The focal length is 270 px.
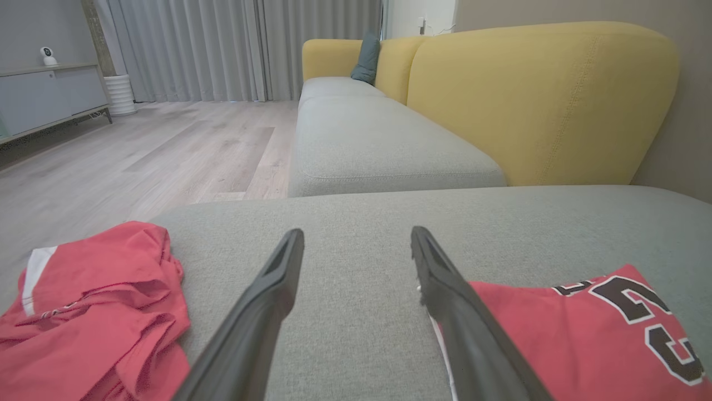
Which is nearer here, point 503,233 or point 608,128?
point 503,233

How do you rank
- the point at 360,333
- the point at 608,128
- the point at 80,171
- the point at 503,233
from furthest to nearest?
the point at 80,171 > the point at 608,128 > the point at 503,233 > the point at 360,333

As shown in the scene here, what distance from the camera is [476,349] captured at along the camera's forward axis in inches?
2.41

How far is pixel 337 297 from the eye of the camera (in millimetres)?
266

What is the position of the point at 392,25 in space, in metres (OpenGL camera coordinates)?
(0.386, 1.950, -2.794)

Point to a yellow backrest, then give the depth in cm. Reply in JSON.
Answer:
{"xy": [534, 100], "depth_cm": 65.3}

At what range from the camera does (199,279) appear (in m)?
0.289

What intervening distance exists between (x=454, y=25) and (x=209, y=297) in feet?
6.441

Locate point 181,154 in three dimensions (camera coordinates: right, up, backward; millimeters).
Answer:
(-1109, 370, -1707)

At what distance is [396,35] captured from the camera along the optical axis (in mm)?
2691

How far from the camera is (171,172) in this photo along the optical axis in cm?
145.7

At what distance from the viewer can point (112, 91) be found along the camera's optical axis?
2458mm

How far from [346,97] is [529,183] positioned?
3.478 ft

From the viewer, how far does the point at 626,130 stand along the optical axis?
1.950 ft

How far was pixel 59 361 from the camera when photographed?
7.51 inches

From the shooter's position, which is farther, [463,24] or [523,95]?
[463,24]

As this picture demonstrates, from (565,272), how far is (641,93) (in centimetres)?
57.1

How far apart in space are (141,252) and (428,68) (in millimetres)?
1364
